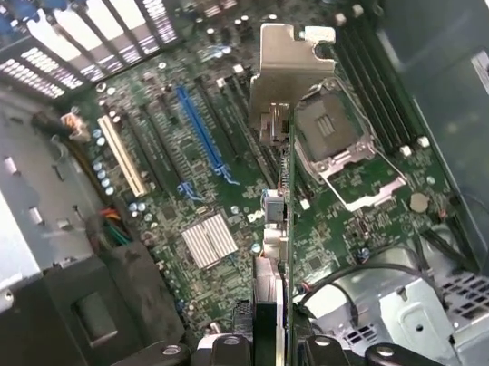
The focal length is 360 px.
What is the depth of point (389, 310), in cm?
28.8
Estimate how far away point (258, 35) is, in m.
0.366
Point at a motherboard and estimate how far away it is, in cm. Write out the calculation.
Pixel: (174, 149)
Edge pixels: (128, 212), (397, 81)
Apparent span = √((397 − 128)² + (212 − 81)²) = 299 px
True span ≈ 30.7 cm
Distance from the camera = focal length × true span / apparent span = 360 × 30.7 / 299 = 37.0 cm
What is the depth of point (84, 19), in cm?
26.8
